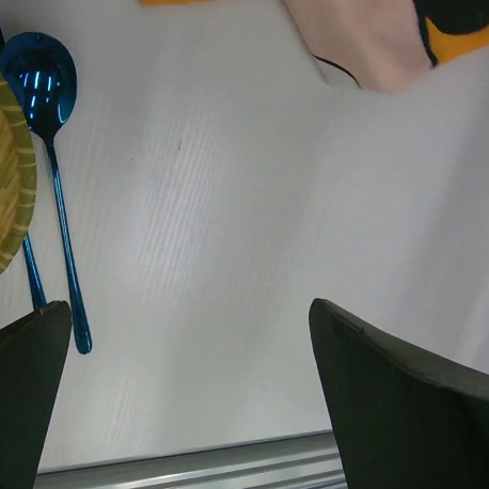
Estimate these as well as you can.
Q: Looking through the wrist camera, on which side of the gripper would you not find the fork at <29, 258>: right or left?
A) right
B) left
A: A
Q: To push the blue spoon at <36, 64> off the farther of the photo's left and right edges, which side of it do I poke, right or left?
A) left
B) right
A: A
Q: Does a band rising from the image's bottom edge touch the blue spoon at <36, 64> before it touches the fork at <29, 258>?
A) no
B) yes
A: A
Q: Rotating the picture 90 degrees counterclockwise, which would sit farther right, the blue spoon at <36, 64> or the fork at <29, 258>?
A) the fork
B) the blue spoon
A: A
